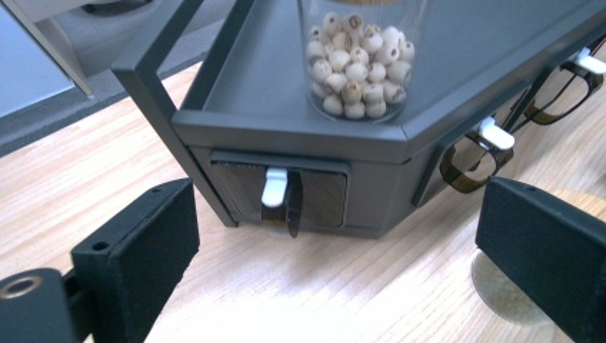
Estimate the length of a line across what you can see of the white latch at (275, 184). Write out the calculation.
True span ≈ 2.2 cm
Edge pixels: (271, 206), (278, 168)
Span in the image = √((278 − 271)² + (206 − 168)²) = 39 px
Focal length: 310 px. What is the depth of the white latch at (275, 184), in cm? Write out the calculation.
Depth = focal length × true span ÷ span in the image = 310 × 2.2 ÷ 39 = 17.5 cm
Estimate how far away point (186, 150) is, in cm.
17.8
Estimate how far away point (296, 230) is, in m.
0.206
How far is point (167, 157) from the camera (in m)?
0.327
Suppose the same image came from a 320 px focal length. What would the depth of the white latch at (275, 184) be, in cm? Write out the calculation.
Depth = focal length × true span ÷ span in the image = 320 × 2.2 ÷ 39 = 18.1 cm
